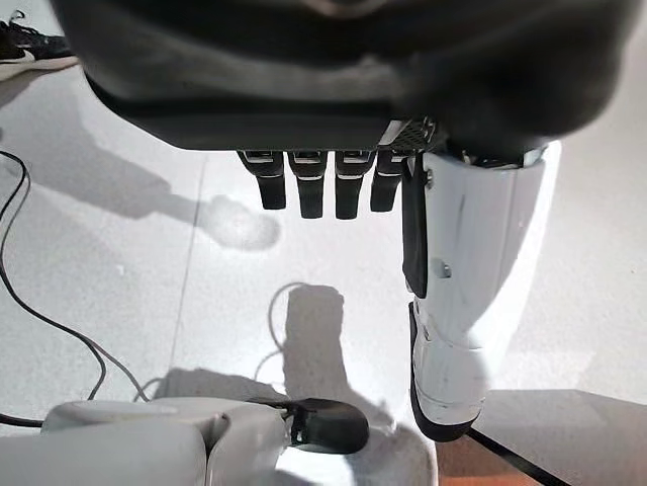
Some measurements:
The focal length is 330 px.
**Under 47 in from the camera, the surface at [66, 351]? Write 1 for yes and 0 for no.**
1

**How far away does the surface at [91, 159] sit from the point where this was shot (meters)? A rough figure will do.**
I'd estimate 0.63 m.

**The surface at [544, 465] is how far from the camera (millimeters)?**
Roughly 463 mm.

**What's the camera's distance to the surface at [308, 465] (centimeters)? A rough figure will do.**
Looks like 44 cm.

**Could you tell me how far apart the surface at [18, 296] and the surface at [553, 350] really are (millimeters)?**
approx 855 mm

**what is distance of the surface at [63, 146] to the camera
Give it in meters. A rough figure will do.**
The surface at [63, 146] sits about 0.64 m away.

